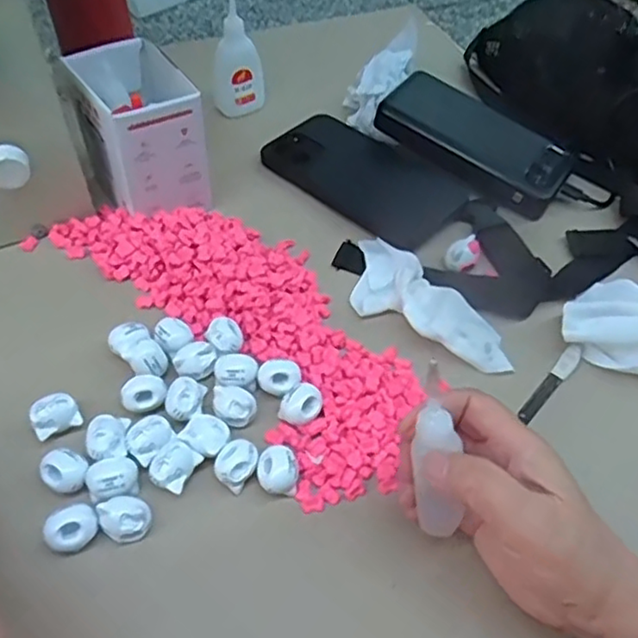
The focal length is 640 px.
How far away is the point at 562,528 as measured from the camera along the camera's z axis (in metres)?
0.262

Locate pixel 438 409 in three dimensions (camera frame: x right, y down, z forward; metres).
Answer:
(0.053, 0.041, 0.286)

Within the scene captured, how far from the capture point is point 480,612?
31.6 centimetres

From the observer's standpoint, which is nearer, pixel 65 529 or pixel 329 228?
pixel 65 529

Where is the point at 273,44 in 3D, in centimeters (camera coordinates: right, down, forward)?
(-4.9, -29.9, 70.1)

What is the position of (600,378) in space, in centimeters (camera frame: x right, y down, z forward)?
(17.8, 3.8, 40.3)

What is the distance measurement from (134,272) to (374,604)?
26.6 centimetres

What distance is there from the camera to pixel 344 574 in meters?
0.326

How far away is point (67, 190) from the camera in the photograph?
17.79 inches

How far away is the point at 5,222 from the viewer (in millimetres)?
450

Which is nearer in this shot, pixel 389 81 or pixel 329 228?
pixel 329 228

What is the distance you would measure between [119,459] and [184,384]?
5.4 cm

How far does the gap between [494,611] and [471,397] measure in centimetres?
10.9

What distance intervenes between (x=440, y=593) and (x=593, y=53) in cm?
52.0

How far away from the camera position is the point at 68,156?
1.426ft

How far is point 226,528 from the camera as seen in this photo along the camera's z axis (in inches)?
13.31

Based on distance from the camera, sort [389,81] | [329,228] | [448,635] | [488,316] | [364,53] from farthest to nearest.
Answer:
1. [364,53]
2. [389,81]
3. [329,228]
4. [488,316]
5. [448,635]

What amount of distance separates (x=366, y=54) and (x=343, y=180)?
0.850ft

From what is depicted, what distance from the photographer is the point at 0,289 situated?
1.470 feet

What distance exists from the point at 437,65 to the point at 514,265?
295mm

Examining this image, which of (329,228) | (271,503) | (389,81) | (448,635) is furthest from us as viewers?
(389,81)

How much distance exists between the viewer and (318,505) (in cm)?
34.4

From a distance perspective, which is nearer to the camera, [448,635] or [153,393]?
[448,635]
